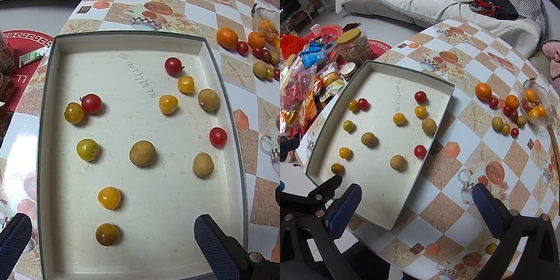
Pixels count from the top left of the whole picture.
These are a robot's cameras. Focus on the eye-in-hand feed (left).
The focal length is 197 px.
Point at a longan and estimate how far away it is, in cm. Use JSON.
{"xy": [142, 153], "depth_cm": 18.9}
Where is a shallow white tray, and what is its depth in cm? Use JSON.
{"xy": [142, 272], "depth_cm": 18.3}
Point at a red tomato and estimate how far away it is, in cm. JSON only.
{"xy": [173, 66], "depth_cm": 21.9}
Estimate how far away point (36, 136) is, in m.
0.223
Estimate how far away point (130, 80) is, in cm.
23.3
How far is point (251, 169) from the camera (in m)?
0.211
